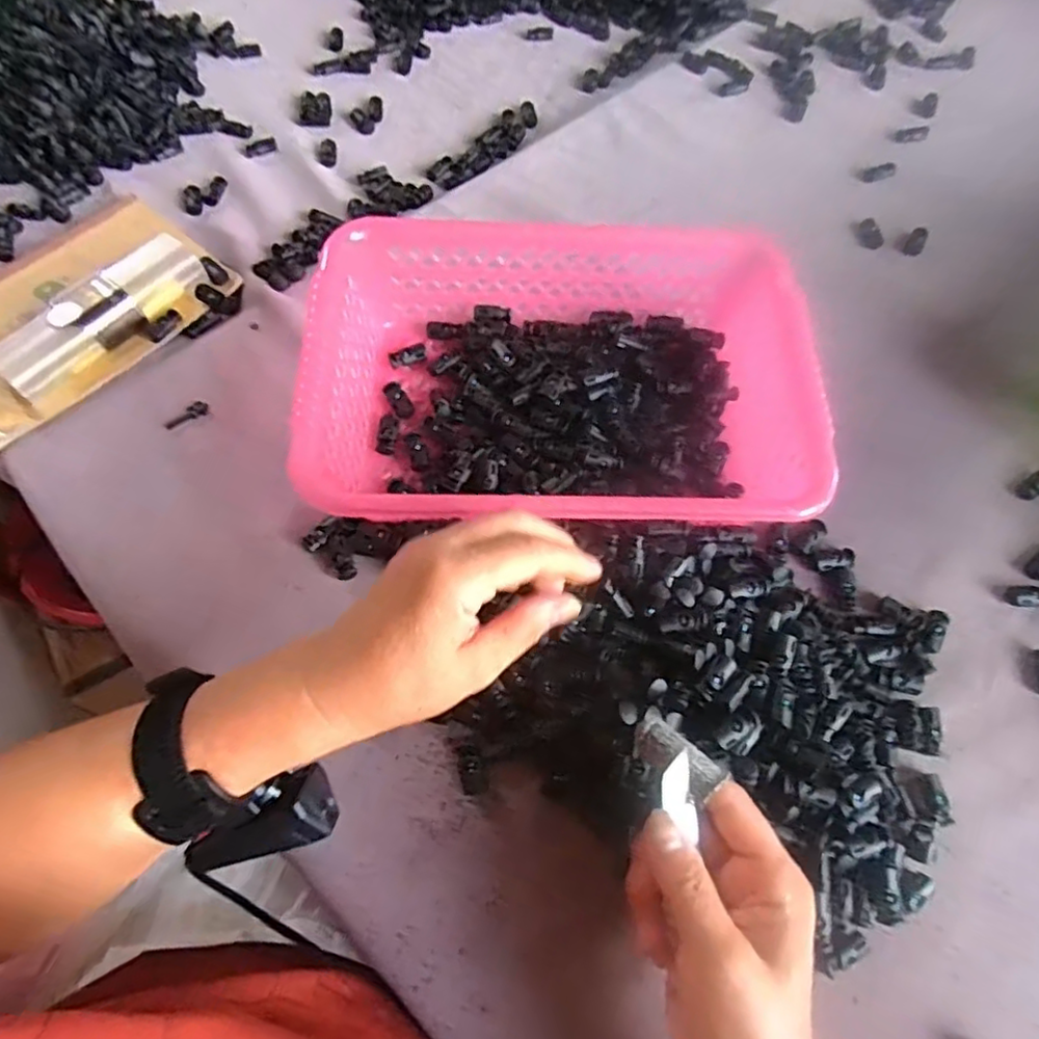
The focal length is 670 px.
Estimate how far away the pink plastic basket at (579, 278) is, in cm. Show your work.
Opposite edges: (295, 371), (824, 378)
Physical size ≈ 34.6 cm
Size in the image = √((824 - 295)² + (378 - 371)²) = 529 px
Distance = focal length · physical size / size in the image = 670 · 34.6 / 529 = 43.8 cm
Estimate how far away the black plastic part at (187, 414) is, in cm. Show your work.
Opposite edges: (164, 424), (209, 405)
Physical size ≈ 3.3 cm
Size in the image = √((209 - 164)² + (424 - 405)²) = 49 px
Distance = focal length · physical size / size in the image = 670 · 3.3 / 49 = 45.1 cm
